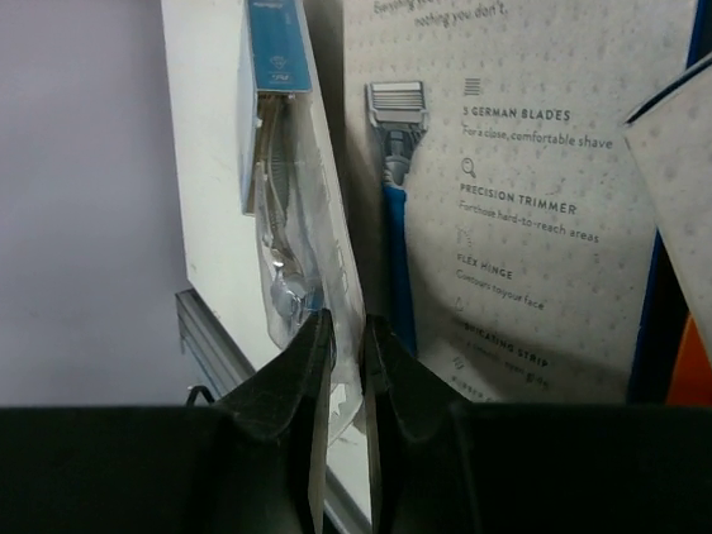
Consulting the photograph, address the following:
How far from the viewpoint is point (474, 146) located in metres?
0.13

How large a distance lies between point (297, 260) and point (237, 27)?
198 mm

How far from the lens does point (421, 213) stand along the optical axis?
151mm

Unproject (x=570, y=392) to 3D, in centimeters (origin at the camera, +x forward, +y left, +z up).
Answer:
(11.9, -5.1, -3.0)

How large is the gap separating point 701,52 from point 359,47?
0.10 metres

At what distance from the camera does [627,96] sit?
9.3cm

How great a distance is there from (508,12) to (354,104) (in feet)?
0.22

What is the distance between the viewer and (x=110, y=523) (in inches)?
1.15

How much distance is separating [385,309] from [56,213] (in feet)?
1.47

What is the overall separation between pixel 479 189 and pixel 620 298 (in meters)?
0.04

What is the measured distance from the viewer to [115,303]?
565mm

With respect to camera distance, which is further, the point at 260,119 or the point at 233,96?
the point at 233,96

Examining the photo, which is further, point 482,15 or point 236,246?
point 236,246

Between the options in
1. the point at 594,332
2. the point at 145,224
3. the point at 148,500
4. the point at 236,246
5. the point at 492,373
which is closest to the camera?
the point at 148,500

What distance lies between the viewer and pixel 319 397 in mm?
90

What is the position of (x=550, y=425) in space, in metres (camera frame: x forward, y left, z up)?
(0.033, -0.013, -0.010)

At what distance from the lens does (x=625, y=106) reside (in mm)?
94

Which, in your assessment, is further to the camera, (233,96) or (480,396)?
(233,96)

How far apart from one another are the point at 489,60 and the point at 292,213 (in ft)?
0.35

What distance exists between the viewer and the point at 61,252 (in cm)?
50.9

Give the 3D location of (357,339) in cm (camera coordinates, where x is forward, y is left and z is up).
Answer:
(15.0, -0.1, -2.2)

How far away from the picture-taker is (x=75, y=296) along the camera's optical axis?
0.54 metres

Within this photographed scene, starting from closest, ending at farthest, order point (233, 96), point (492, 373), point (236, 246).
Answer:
point (492, 373) → point (233, 96) → point (236, 246)
